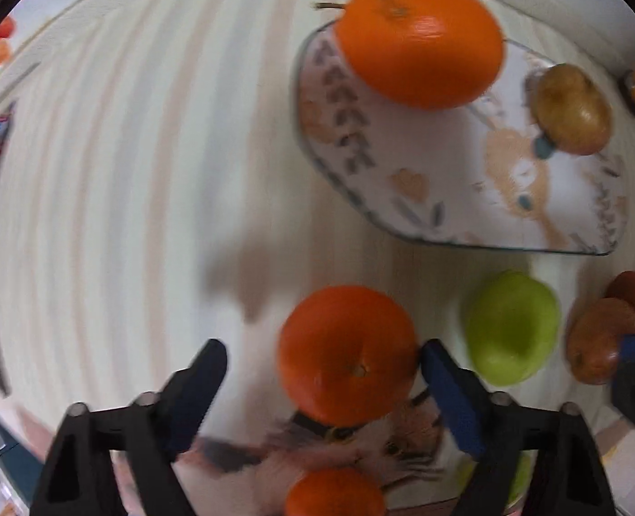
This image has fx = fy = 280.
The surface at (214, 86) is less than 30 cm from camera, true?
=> yes
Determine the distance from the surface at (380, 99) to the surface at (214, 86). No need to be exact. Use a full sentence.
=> The surface at (380, 99) and the surface at (214, 86) are 11 cm apart.
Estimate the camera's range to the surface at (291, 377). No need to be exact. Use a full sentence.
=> The depth of the surface at (291, 377) is 10 cm.
